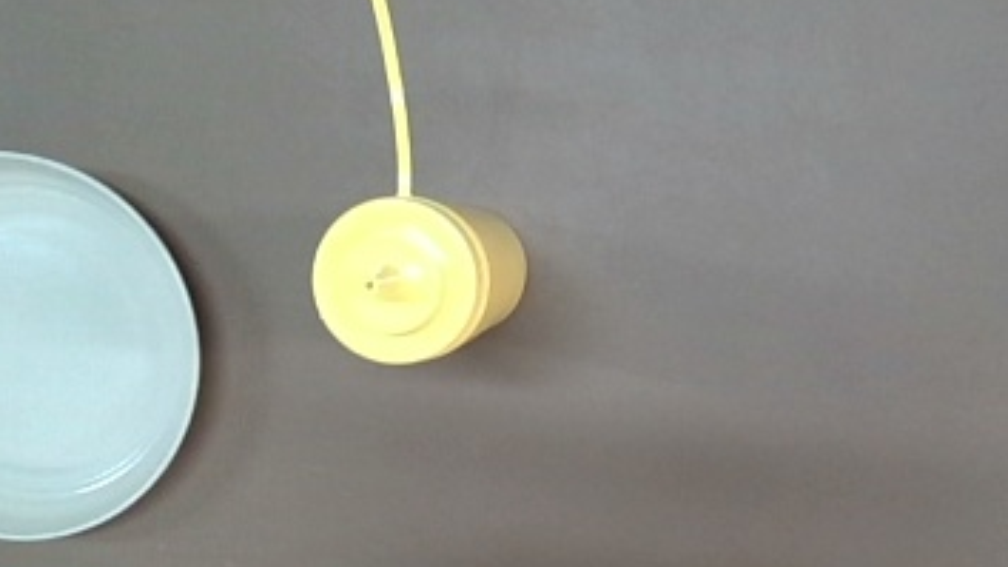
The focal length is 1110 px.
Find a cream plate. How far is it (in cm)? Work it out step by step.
Location: (7, 343)
Edges: (8, 155), (8, 537)
Size in pixels = 537 - 155 = 382 px
Real size: about 19.7 cm
Distance = focal length * real size / size in pixels = 1110 * 19.7 / 382 = 57.2 cm
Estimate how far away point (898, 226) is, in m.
0.556
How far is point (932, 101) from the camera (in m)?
0.548
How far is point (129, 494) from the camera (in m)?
0.566
